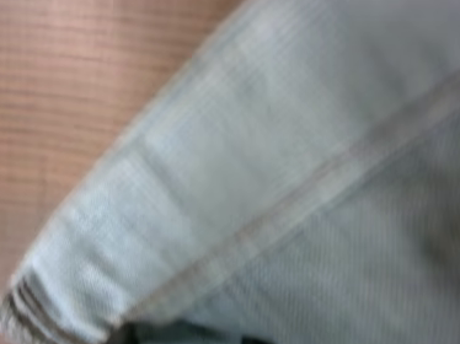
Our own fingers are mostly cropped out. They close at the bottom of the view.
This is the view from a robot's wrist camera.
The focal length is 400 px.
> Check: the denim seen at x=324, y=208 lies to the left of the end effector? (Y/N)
N
